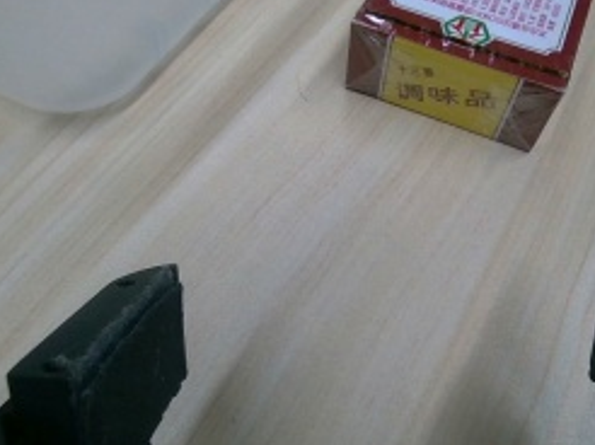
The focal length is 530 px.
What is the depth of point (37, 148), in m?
0.144
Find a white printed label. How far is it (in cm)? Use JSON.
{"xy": [518, 1], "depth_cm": 15.0}
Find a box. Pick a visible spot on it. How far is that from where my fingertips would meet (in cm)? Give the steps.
Where the fingertips would meet: pixel (388, 296), depth ≈ 11.4 cm
Box: pixel (465, 37), depth ≈ 14.1 cm
Ahead = object depth - fingertip depth = 14.1 - 11.4 = 2.7 cm
Right of the fingertips ≈ 2.3 cm
Down from the fingertips ≈ -6.8 cm
Distance = sqrt(ahead^2 + right^2 + down^2) = sqrt(2.7^2 + 2.3^2 + (-6.8)^2) = 7.7 cm
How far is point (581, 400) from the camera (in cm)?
12.1
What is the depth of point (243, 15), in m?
0.174
